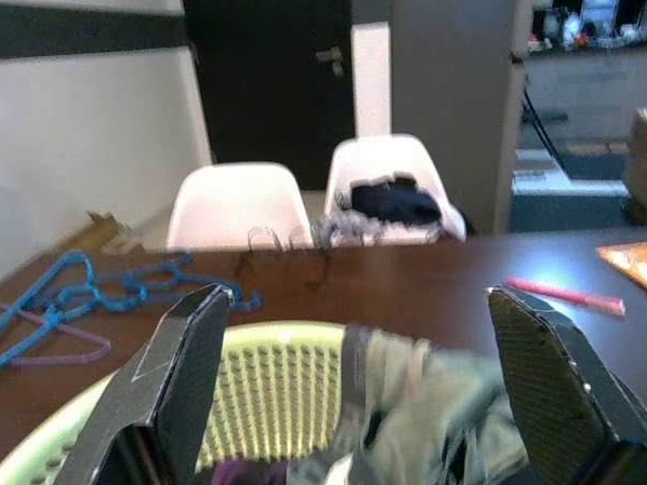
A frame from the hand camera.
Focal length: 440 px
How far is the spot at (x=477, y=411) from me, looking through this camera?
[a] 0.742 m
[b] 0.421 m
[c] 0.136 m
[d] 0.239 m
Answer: d
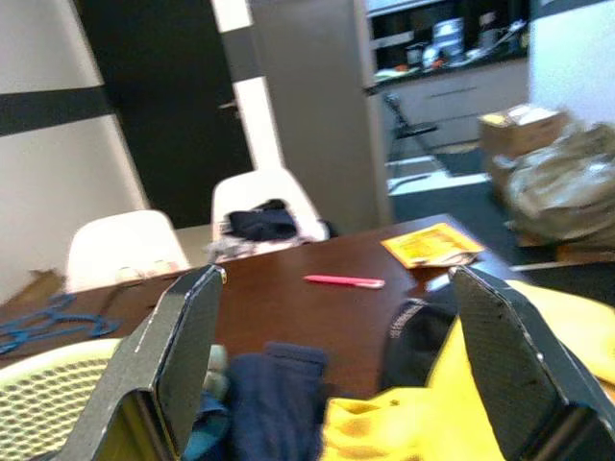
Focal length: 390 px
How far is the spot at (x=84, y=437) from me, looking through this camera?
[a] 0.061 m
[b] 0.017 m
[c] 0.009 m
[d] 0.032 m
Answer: a
